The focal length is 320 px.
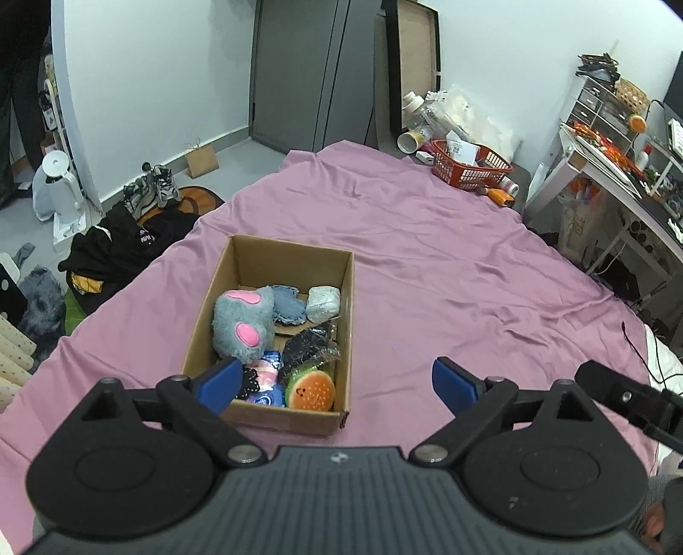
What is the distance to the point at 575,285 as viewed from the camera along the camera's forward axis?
52.1cm

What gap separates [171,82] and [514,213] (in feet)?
4.385

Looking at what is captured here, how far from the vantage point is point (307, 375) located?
12.27 inches

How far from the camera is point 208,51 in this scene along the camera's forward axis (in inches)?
40.14

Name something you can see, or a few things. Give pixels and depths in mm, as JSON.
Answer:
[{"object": "cardboard box", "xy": [273, 416], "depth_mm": 261}, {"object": "burger-shaped squishy", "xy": [310, 391], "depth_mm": 306}, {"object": "sheet", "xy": [427, 256], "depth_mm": 509}, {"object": "grey plush paw", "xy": [242, 321], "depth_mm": 302}]

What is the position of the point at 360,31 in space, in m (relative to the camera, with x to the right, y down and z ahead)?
(0.083, -0.968, 0.933)

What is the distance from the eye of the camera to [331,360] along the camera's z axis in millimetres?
336

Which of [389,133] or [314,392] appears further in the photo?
[389,133]

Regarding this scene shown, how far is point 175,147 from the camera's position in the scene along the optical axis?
1218mm

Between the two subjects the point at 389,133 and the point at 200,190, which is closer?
the point at 389,133

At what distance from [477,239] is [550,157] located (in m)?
0.607

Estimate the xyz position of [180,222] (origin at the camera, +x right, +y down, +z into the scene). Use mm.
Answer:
(-555, -219, 1006)

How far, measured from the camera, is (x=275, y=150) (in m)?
1.521

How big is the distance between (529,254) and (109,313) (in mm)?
724

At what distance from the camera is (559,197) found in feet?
2.664

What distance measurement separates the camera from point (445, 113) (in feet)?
2.544

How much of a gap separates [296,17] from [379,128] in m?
0.819

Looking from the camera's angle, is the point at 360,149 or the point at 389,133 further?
the point at 389,133
